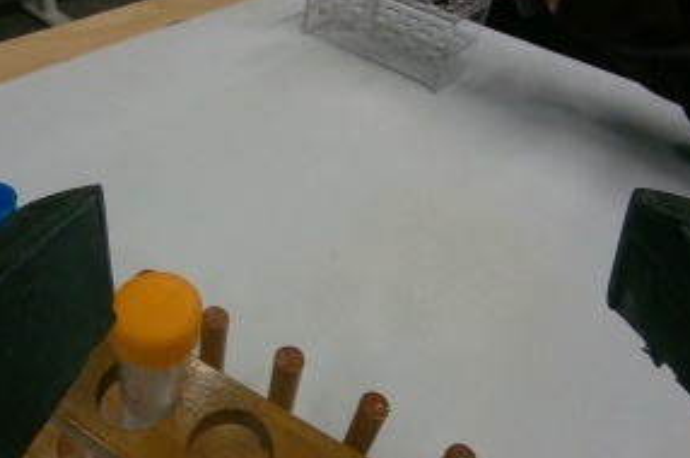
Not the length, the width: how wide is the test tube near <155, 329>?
Approximately 18 mm

